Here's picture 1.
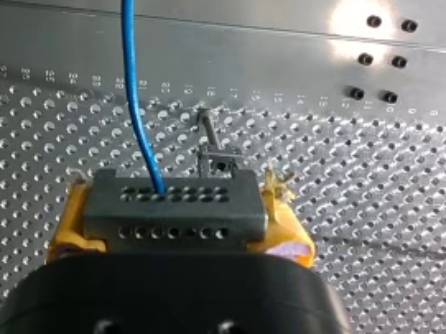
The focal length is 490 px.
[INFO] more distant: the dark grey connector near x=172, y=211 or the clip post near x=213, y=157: clip post
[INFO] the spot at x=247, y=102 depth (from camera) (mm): 440
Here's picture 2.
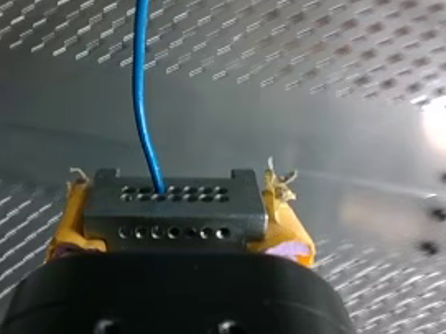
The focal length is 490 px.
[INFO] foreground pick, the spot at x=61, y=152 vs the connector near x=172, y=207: connector near x=172, y=207
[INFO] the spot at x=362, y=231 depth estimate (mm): 432
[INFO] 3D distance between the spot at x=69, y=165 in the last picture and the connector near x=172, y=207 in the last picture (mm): 342
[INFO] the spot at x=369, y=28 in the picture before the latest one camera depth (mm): 430
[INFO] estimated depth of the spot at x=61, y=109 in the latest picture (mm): 425
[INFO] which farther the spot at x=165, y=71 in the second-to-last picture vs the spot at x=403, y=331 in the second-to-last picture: spot at x=403, y=331 in the second-to-last picture
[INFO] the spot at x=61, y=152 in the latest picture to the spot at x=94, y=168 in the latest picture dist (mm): 34
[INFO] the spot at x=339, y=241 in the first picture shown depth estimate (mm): 502
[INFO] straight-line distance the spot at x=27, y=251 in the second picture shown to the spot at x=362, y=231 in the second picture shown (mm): 306
